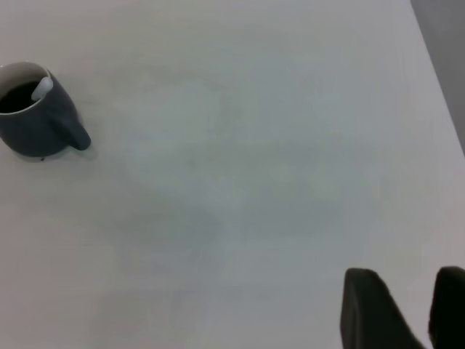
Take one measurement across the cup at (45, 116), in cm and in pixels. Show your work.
Actual size ≈ 11.2 cm
Opposite edges: (45, 67), (45, 157)
Apparent size = 157 − 67 = 90 px
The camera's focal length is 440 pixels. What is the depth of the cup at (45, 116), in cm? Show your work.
Distance = focal length × actual size ÷ apparent size = 440 × 11.2 ÷ 90 = 54.8 cm
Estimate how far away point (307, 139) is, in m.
0.562
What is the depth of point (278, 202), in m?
0.518
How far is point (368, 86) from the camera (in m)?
0.603
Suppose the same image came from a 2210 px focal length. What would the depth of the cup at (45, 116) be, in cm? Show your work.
Distance = focal length × actual size ÷ apparent size = 2210 × 11.2 ÷ 90 = 275.0 cm
